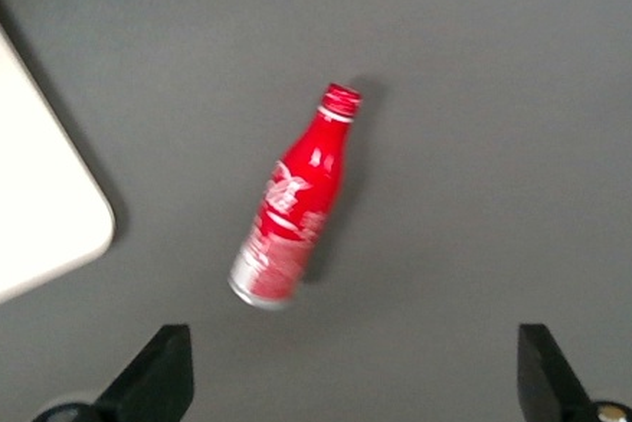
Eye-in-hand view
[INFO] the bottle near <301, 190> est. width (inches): 2
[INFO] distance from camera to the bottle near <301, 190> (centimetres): 41
